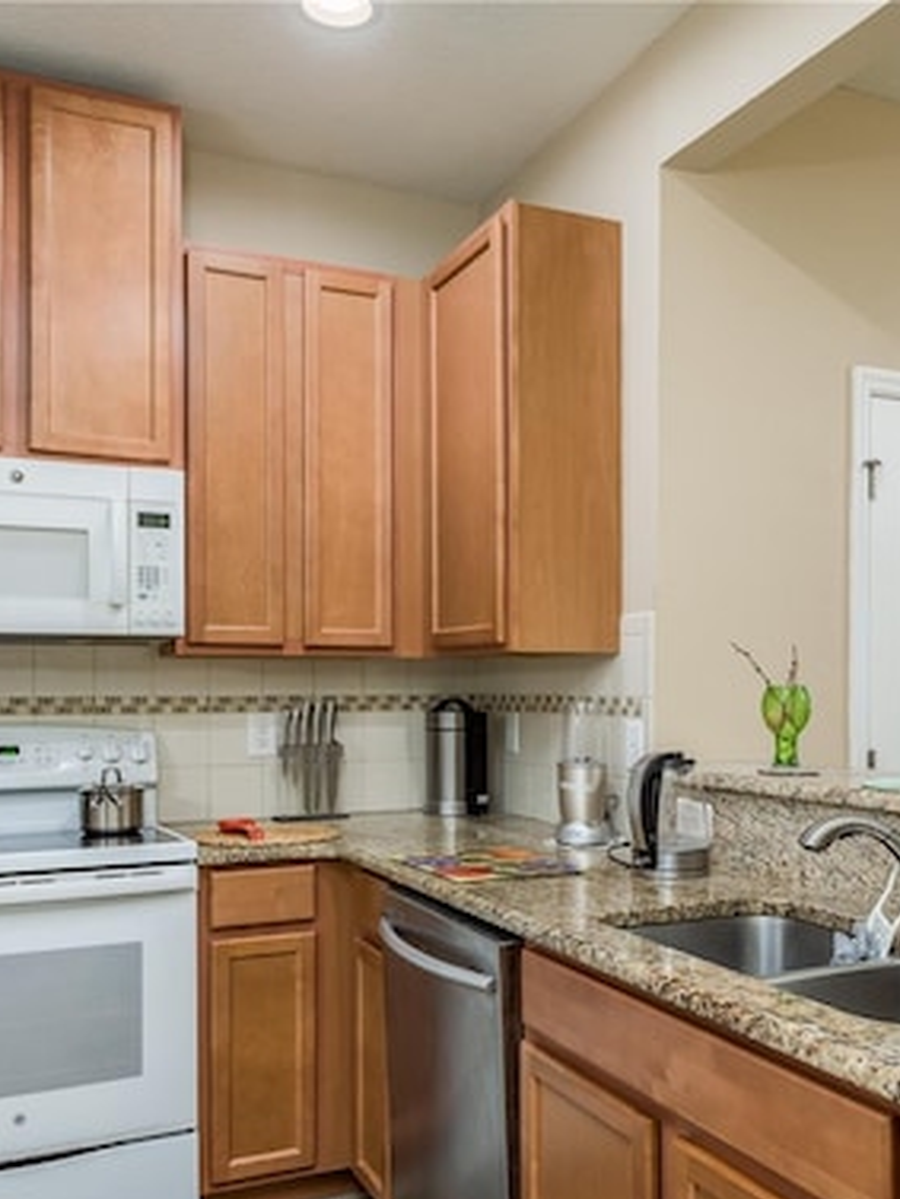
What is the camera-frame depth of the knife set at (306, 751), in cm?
334.6
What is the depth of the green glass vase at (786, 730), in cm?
249.6
